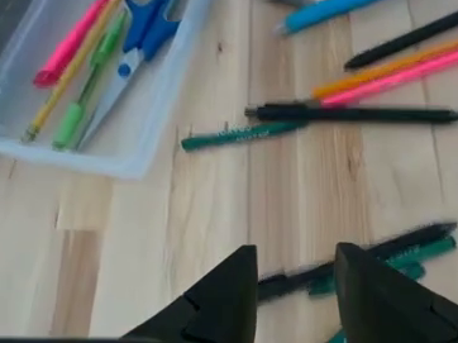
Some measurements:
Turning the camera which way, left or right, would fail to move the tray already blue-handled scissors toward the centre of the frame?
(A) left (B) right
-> (B)
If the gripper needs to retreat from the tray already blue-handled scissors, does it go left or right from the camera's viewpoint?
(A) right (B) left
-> (A)
